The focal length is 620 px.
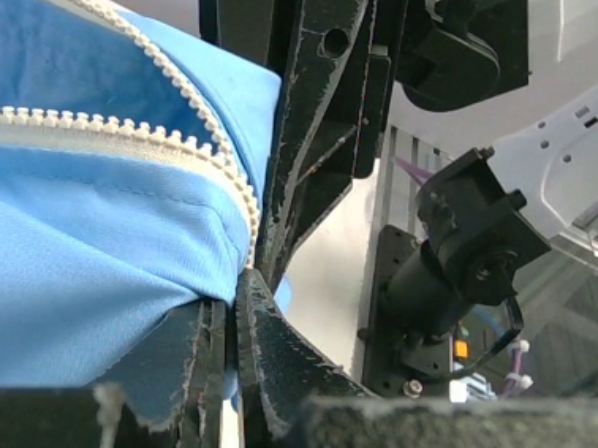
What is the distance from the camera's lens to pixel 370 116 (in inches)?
8.99

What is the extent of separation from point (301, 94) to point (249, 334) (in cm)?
10.1

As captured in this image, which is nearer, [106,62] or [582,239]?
[106,62]

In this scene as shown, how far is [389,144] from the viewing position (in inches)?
28.95

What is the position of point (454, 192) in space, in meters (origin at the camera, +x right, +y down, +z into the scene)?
(0.109, -0.023, 0.453)

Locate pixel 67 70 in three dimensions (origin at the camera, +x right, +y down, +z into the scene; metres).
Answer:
(-0.063, -0.042, 0.162)

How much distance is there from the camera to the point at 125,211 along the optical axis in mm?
123

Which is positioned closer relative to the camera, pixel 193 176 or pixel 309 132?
pixel 193 176

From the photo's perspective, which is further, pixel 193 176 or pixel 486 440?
pixel 193 176

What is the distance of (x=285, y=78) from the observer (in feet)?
0.62

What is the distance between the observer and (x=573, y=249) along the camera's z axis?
757 mm

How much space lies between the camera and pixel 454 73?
0.31 metres

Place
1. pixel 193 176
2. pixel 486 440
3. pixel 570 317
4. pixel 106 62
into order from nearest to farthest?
1. pixel 486 440
2. pixel 193 176
3. pixel 106 62
4. pixel 570 317

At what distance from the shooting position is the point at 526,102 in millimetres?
731

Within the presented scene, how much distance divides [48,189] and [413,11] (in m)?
0.22

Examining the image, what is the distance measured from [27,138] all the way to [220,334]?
0.188 ft

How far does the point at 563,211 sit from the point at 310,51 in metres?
0.30

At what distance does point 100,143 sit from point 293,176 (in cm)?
7.3

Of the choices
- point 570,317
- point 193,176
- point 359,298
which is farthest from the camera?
point 570,317

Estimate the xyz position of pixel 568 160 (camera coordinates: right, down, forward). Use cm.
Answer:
(17.4, -4.1, 42.0)

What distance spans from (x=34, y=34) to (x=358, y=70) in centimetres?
10.4

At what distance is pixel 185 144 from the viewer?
0.407 ft

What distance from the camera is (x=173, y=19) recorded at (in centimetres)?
72.4
